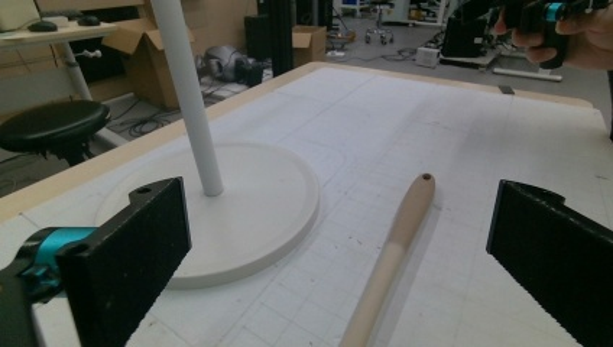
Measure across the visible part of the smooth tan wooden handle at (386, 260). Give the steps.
True size ≈ 1.7 cm
Edge pixels: (379, 257), (400, 267)
Size in the image = √((400 - 379)² + (267 - 257)²) = 23 px
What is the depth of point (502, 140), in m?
0.413
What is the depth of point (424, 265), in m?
0.245
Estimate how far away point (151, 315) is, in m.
0.211
